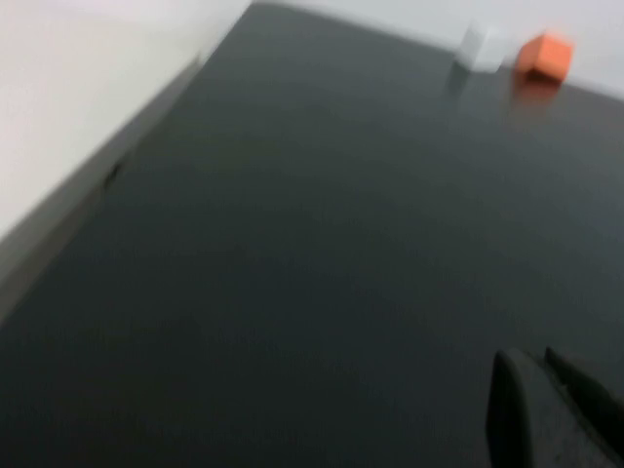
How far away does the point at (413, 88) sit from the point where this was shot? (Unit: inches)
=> Roughly 19 in from the viewpoint.
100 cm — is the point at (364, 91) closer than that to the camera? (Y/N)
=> Y.
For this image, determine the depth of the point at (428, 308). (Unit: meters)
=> It's 0.27 m away.
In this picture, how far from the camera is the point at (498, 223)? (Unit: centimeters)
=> It's 34 cm away.
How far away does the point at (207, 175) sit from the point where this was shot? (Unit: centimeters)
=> Roughly 31 cm.
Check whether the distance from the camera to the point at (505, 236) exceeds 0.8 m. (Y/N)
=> N.
